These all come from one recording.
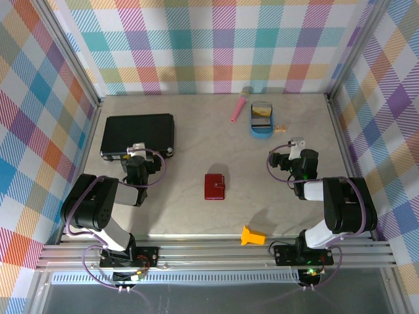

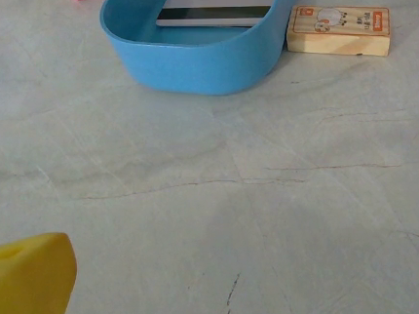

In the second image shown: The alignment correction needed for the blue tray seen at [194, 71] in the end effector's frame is 0.035 m left and 0.001 m up.
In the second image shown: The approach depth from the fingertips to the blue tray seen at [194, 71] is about 0.121 m.
